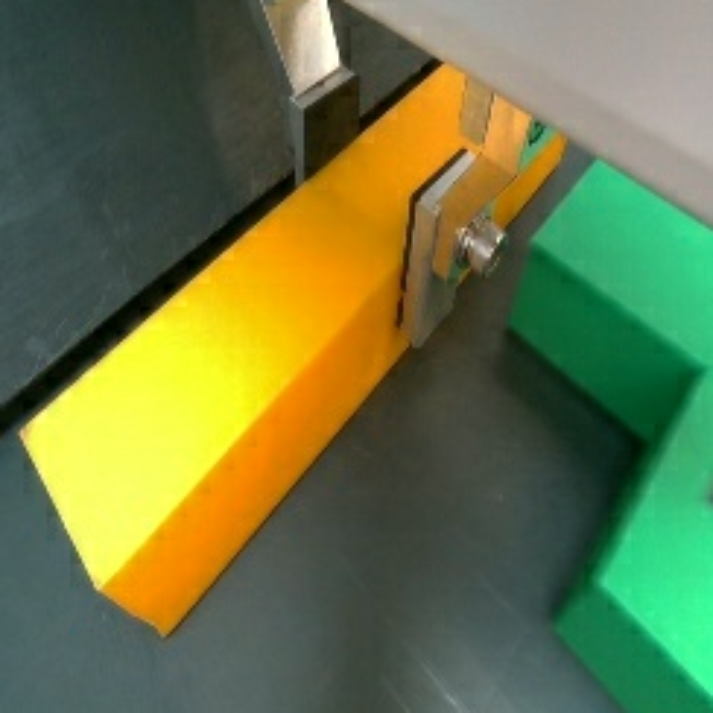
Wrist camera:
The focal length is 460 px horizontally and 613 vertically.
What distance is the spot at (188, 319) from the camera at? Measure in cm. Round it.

11 centimeters

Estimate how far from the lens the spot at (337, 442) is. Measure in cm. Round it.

14 centimeters

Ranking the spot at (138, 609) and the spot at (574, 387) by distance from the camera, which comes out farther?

the spot at (574, 387)

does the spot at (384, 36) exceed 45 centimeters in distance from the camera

no

